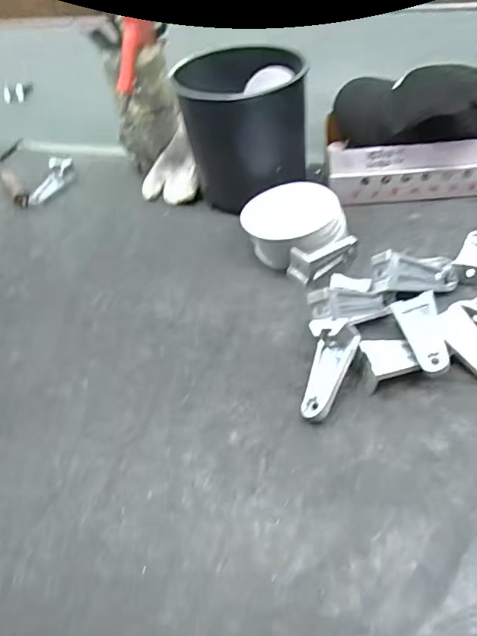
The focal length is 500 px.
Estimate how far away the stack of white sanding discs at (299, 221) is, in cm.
63.4
